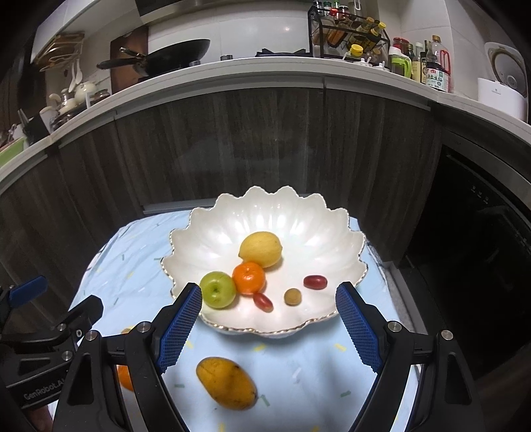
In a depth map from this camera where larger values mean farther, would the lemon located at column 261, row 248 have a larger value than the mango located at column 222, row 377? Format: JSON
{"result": "yes"}

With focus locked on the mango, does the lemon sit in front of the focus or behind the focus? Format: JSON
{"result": "behind the focus"}

